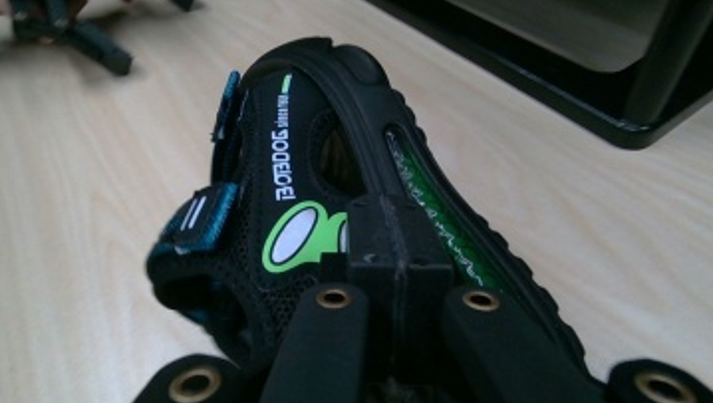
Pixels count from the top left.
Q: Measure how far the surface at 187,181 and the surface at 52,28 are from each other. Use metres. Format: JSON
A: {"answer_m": 0.164}
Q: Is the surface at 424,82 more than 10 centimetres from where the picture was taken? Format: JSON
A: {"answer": true}
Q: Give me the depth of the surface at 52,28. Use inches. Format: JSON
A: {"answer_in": 11.4}
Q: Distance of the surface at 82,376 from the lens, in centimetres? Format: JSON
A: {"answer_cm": 18.0}
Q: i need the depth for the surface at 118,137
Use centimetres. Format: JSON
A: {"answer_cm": 27.9}
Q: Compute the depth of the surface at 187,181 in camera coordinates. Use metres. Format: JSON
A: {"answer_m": 0.246}
